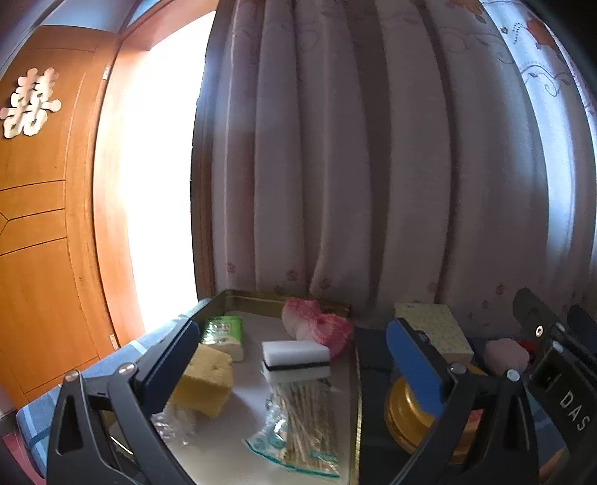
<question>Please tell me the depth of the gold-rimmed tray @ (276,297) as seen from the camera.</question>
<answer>Approximately 33.7 cm.</answer>
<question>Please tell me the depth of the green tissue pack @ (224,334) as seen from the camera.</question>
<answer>Approximately 24.9 cm.</answer>
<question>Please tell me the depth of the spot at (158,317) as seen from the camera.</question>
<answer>Approximately 96.6 cm.</answer>
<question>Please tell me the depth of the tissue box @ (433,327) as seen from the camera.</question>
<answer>Approximately 22.6 cm.</answer>
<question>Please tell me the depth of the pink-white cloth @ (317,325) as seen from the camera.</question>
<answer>Approximately 24.0 cm.</answer>
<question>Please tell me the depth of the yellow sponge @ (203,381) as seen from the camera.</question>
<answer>Approximately 14.8 cm.</answer>
